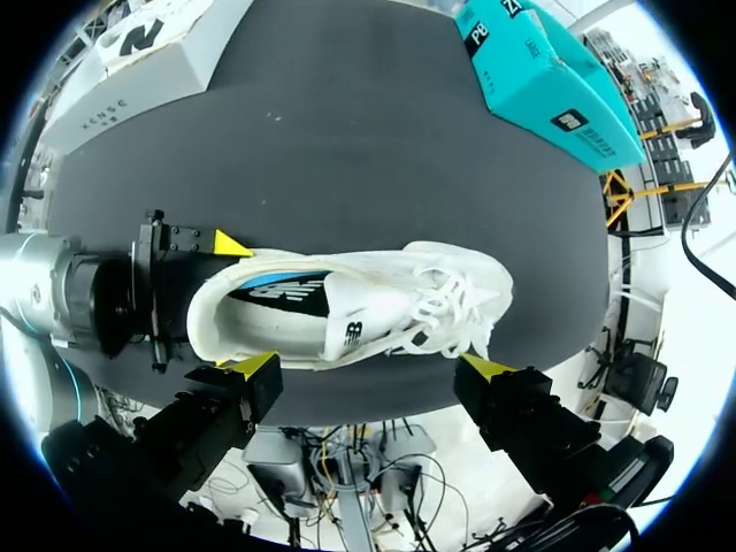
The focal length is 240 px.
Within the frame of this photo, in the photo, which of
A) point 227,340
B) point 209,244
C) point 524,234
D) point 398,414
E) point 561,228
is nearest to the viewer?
point 227,340

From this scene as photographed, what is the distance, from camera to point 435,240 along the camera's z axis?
0.850ft

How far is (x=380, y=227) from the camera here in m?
0.246

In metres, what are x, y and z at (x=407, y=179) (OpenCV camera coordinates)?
(0.041, -0.100, 0.252)

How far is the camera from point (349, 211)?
23.9 centimetres

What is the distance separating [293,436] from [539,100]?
122.2 cm

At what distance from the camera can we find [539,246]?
298mm

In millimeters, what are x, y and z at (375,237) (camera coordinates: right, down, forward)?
(5, -34, 245)

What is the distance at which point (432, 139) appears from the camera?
25.8 centimetres

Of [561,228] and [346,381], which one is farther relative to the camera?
[561,228]

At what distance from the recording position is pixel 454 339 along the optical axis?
0.671 ft

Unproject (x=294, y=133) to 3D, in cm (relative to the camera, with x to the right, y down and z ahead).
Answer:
(-8.1, -14.8, 22.4)

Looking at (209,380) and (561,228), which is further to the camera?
(561,228)

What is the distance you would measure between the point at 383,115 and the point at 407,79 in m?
0.082

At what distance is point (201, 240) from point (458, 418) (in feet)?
4.844

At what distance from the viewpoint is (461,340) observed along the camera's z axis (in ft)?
0.678

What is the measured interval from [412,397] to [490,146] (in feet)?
1.130

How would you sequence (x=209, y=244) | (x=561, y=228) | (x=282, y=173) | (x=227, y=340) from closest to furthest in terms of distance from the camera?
(x=227, y=340)
(x=209, y=244)
(x=282, y=173)
(x=561, y=228)

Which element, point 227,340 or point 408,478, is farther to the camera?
point 408,478

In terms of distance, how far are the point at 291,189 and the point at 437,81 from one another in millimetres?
260

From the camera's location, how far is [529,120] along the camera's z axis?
0.266m

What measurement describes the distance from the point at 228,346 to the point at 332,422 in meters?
0.174

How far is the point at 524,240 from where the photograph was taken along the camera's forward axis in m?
0.290
